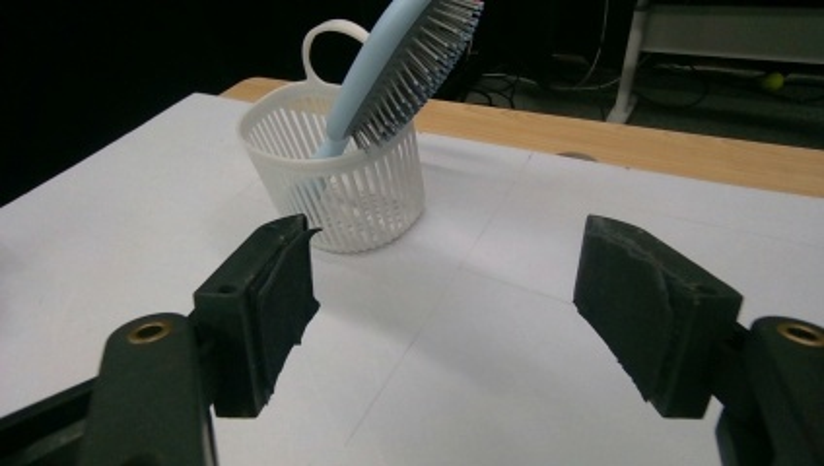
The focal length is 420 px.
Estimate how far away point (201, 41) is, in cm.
123.6
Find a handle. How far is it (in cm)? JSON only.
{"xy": [341, 26], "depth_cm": 29.0}
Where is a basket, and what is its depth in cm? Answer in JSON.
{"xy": [356, 191], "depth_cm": 27.8}
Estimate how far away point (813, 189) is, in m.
0.324
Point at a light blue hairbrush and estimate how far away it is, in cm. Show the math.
Location: (412, 49)
Edge pixels: (358, 53), (426, 99)
Size in the image = sqrt((426 - 358)^2 + (99 - 53)^2) = 82 px
Real size ≈ 4.2 cm
Depth = focal length * real size / size in the image = 420 * 4.2 / 82 = 21.5 cm
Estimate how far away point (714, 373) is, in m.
0.071
